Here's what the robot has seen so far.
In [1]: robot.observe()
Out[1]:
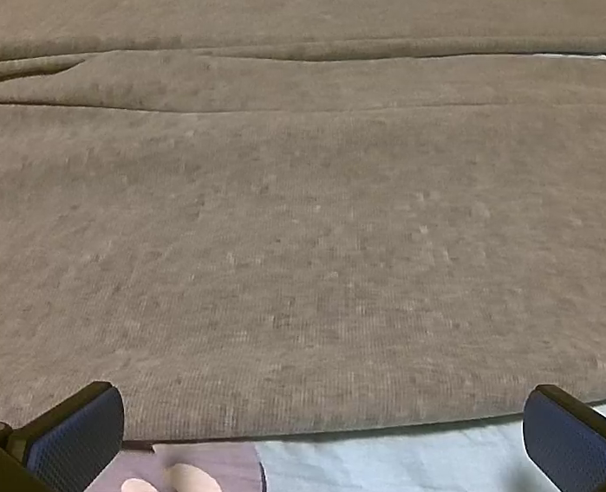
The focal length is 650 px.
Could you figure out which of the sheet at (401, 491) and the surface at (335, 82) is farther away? surface at (335, 82)
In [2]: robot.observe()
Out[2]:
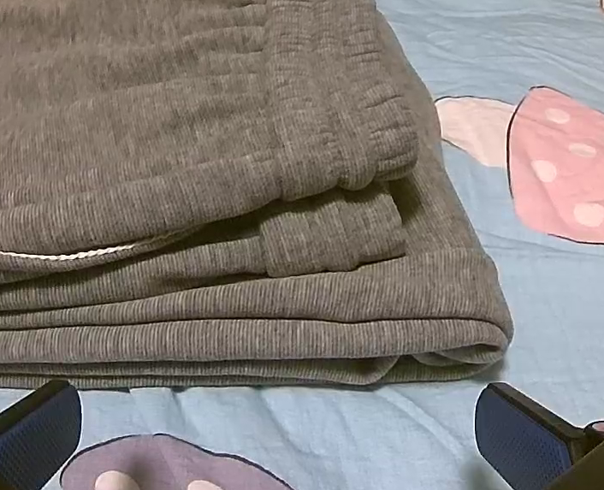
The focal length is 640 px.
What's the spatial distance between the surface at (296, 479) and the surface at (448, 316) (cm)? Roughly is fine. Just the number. 6
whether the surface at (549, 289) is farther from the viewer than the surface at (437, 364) yep
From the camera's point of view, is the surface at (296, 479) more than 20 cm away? nope
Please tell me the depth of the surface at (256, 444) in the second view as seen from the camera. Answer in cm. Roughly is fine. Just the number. 18
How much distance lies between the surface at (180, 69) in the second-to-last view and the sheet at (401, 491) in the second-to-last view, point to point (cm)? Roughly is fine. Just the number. 23
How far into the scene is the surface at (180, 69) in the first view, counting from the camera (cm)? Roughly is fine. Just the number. 32
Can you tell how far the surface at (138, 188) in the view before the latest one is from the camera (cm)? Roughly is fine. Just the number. 27
